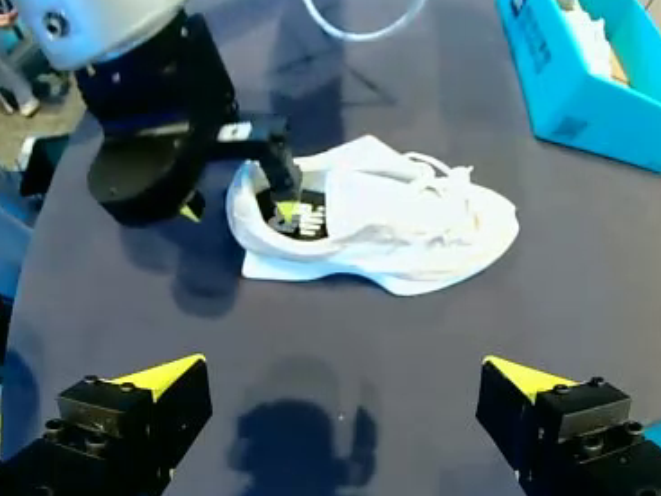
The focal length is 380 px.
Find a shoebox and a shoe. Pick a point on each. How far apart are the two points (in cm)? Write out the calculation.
Shoebox: pixel (647, 123), depth ~ 40.1 cm
Shoe: pixel (395, 219), depth ~ 30.0 cm
Gap in the image plane ~ 41.4 cm
Depth gap = 40.1 - 30.0 = 10.1 cm
Straight-line distance = sqrt(gap in the image plane**2 + depth gap**2) = sqrt(41.4**2 + 10.1**2) = 42.6 cm
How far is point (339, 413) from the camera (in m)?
0.325
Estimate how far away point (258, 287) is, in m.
0.366
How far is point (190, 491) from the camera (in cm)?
27.6
